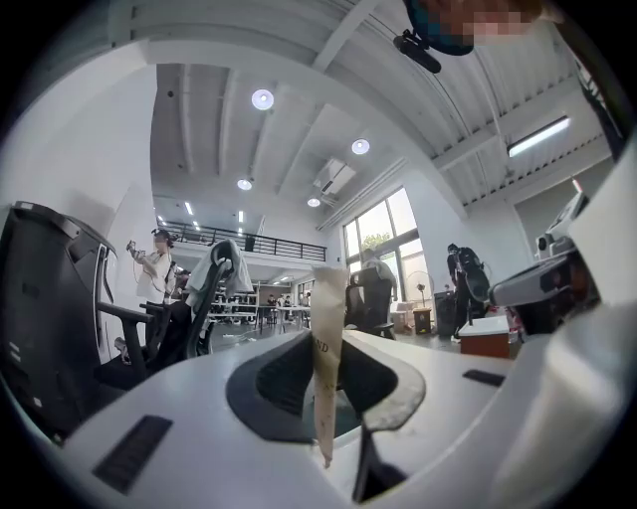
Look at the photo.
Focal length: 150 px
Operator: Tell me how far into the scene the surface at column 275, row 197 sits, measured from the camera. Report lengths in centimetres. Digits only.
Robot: 648
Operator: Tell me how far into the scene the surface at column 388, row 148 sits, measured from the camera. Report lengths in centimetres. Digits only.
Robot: 419
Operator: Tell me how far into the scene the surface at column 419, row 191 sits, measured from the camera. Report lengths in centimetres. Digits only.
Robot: 365
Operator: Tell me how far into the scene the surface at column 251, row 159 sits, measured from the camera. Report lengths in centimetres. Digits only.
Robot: 496
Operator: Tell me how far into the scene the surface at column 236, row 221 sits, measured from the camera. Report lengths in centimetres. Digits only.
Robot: 658
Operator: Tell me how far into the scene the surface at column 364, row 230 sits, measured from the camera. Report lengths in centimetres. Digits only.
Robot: 557
